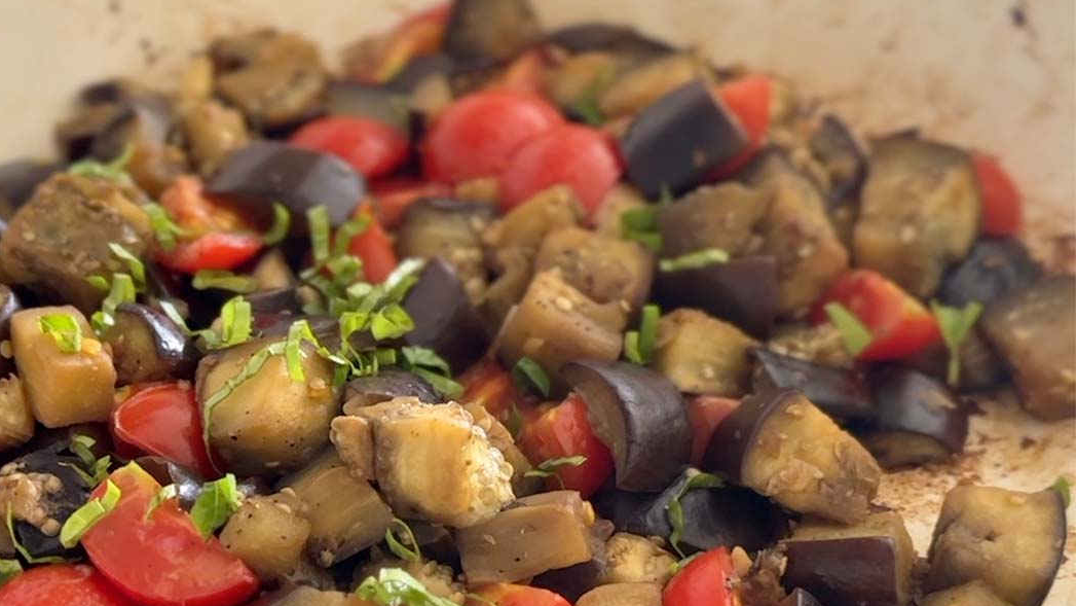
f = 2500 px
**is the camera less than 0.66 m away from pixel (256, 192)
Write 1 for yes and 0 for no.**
1

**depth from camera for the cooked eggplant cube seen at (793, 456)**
0.440 m

